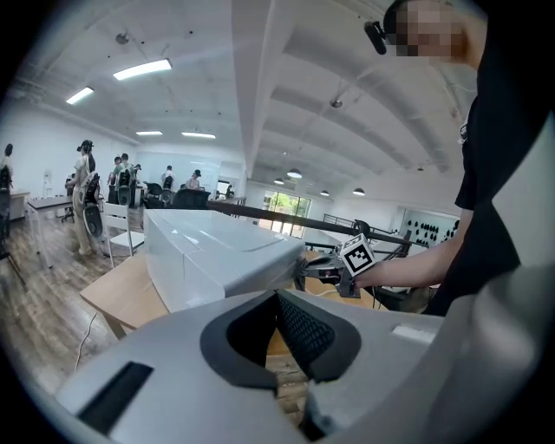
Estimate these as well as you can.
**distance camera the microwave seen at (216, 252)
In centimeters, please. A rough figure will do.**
The depth is 21 centimeters.

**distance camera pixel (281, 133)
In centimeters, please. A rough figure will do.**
The depth is 384 centimeters.

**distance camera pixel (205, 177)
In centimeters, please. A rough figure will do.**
The depth is 477 centimeters.

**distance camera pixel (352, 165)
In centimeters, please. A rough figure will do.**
The depth is 466 centimeters.

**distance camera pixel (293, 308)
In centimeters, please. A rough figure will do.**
The depth is 8 centimeters.

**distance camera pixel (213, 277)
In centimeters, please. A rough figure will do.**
The depth is 14 centimeters.

